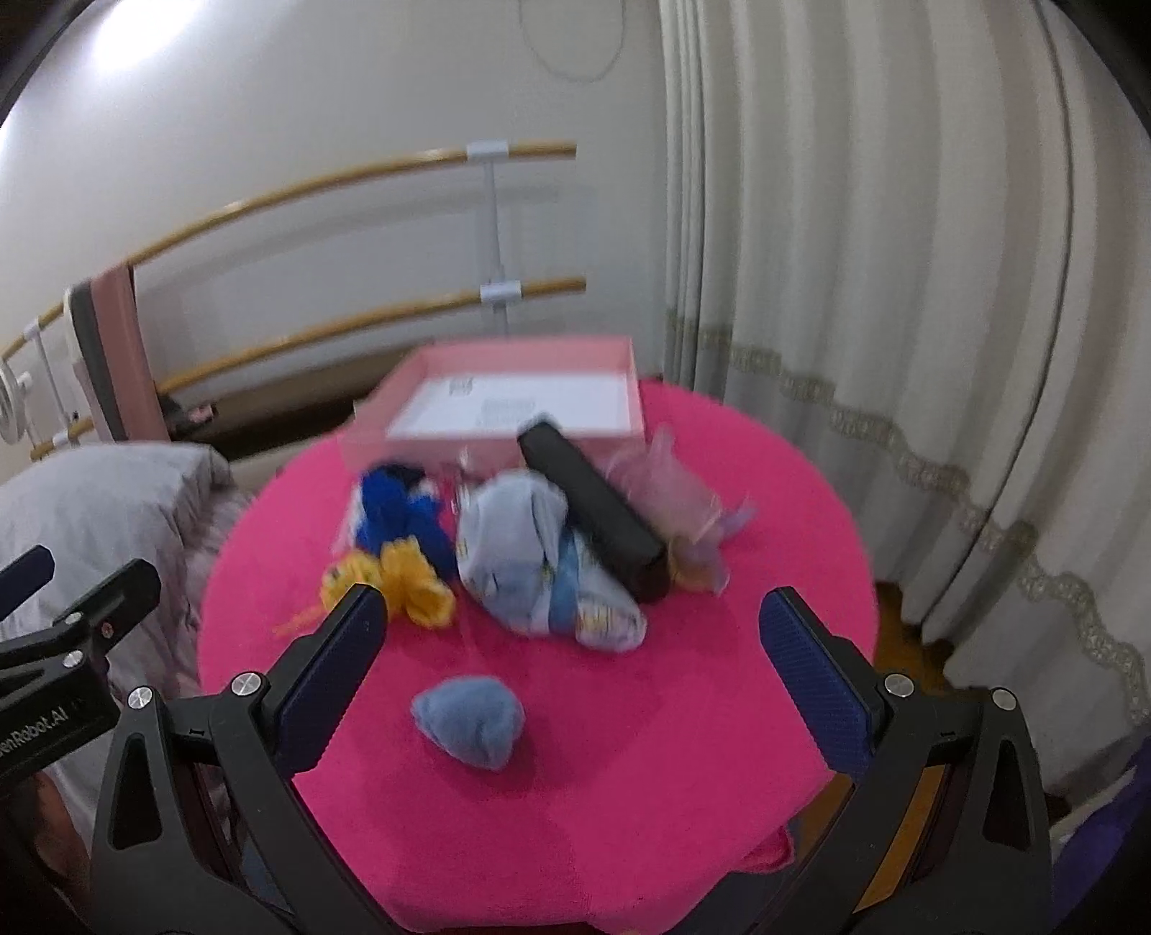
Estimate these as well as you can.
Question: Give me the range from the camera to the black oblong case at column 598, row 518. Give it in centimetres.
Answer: 28.2 centimetres

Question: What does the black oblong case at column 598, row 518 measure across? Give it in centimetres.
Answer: 3.9 centimetres

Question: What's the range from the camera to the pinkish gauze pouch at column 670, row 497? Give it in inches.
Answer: 10.8 inches

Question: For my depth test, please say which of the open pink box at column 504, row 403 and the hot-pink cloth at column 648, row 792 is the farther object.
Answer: the open pink box

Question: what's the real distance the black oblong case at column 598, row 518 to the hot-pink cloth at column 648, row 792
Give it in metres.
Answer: 0.172 metres

